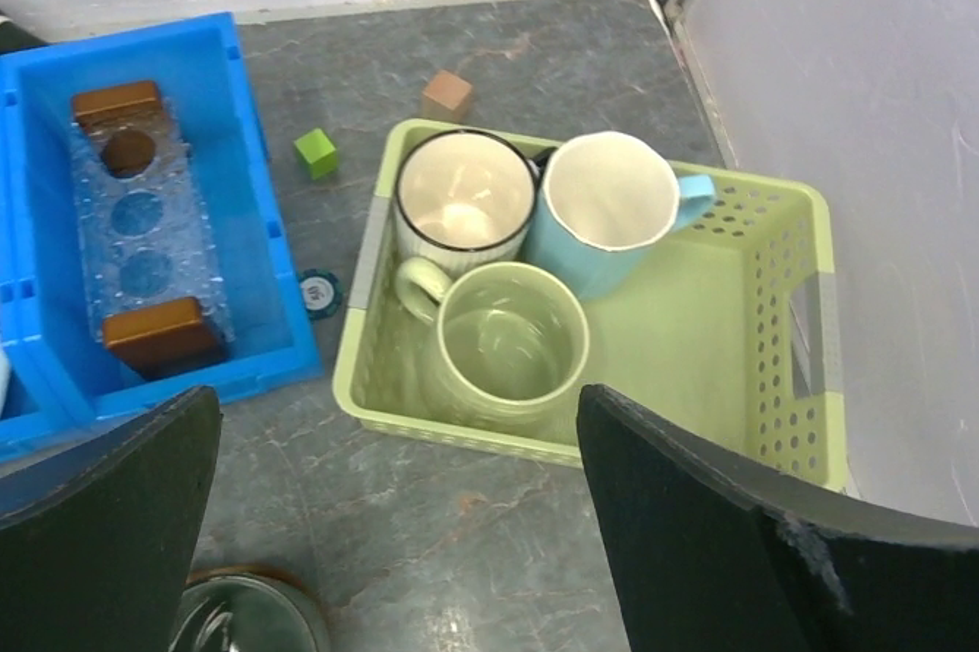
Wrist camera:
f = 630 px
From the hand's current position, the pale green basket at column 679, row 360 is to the right.
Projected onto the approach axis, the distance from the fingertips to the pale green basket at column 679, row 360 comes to 189 millimetres.
